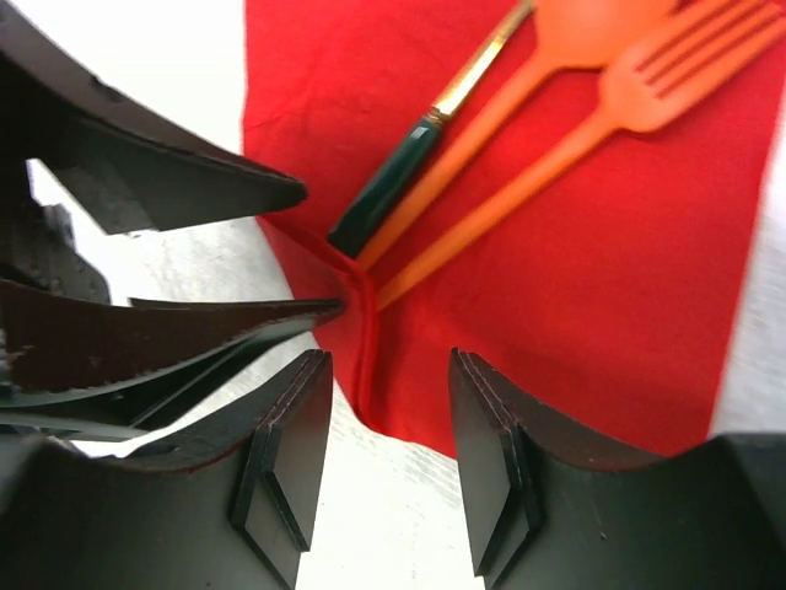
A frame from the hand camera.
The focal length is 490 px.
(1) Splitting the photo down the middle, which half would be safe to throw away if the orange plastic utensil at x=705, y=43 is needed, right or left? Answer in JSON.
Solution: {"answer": "left"}
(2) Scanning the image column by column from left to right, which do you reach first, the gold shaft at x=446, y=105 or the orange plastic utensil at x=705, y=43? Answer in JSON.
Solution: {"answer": "the gold shaft"}
